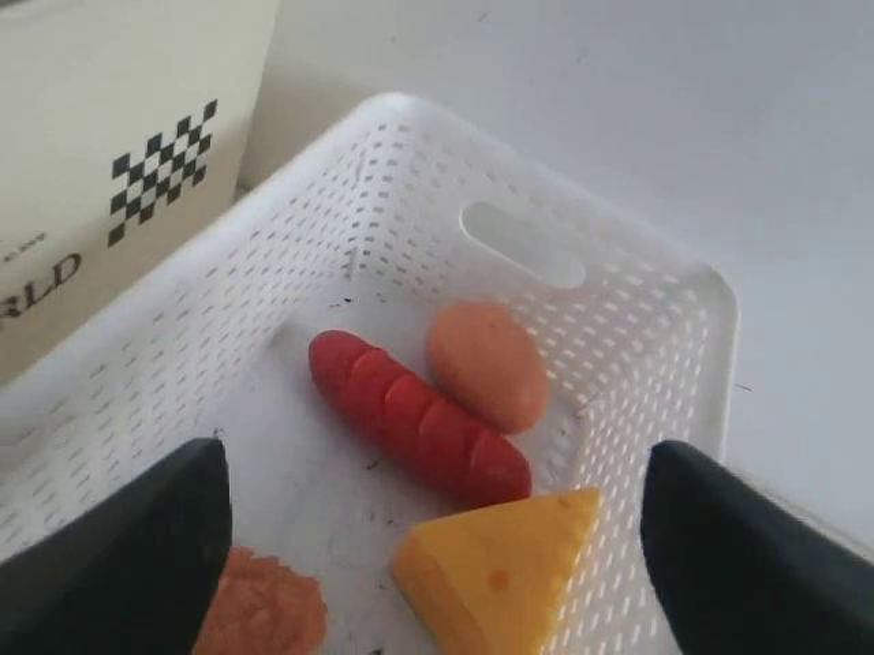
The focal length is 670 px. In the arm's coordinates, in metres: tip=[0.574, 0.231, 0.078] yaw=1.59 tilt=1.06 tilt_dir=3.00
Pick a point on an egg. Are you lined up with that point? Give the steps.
Egg: at (486, 365)
Spot straight below the gripper: (338, 620)
Error right in the picture: about 0.050 m
Error up in the picture: about 0.095 m
Picture right, in the arm's axes = (cos(yaw), sin(yaw)) = (cos(1.59), sin(1.59)) = (-0.019, 1.000)
Picture up, in the arm's axes = (-sin(yaw), cos(yaw)) = (-1.000, -0.019)
Move = error right * picture right + error up * picture up = 0.050 * (-0.019, 1.000) + 0.095 * (-1.000, -0.019) = (-0.096, 0.048) m
Goal = tip + move = (0.574, 0.231) + (-0.096, 0.048) = (0.478, 0.279) m
Length of the move = sqrt((-0.096)^2 + 0.048^2) = 0.107 m
Lined up (within 0.02 m)? 0.107 >= 0.02, so no
